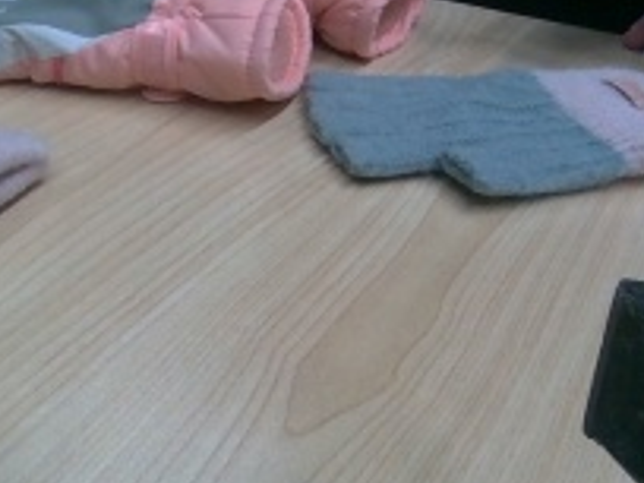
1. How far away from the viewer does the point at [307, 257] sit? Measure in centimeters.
~22.3 cm
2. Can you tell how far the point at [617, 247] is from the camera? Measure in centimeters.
~24.9 cm
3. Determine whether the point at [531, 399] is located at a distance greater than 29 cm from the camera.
No
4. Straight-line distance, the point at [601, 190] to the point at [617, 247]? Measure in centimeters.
~4.0 cm
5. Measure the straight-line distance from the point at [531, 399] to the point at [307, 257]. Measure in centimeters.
~7.8 cm
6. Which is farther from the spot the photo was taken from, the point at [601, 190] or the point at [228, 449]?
The point at [601, 190]
